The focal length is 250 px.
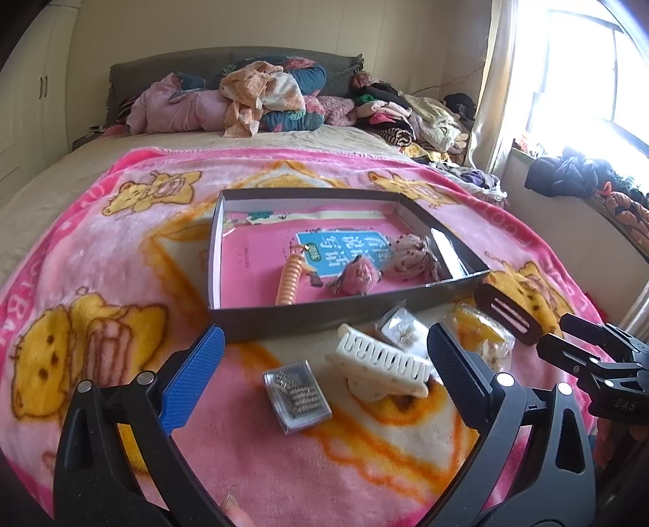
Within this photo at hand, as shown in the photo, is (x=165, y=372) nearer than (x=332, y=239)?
Yes

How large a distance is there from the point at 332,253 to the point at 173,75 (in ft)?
6.449

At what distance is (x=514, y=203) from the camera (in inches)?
54.51

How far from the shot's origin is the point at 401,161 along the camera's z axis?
0.750 m

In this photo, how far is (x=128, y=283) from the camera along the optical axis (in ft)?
0.673

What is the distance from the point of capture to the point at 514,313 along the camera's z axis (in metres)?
0.222

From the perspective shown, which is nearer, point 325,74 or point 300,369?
point 300,369

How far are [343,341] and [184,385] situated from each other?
0.352ft

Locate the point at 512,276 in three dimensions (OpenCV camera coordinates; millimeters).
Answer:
(314, 30, 328)

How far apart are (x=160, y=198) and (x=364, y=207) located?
14.12 inches

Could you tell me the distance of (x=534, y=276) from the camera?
0.328 meters

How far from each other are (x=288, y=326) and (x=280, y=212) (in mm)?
218

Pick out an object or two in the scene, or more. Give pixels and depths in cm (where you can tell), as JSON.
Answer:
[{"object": "orange coiled hair tie", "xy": [288, 279]}, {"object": "speckled fabric scrunchie", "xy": [414, 255], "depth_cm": 27.1}, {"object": "shallow dark cardboard box", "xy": [324, 314], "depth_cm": 18.9}, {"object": "pink fluffy ornament", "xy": [356, 277], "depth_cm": 22.7}]

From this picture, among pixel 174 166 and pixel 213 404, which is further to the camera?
pixel 174 166

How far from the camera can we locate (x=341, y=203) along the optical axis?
39.6 cm

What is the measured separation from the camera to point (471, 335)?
8.35 inches

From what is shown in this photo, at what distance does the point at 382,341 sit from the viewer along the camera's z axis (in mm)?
200

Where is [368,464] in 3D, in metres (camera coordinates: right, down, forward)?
(0.029, 0.135, 0.120)
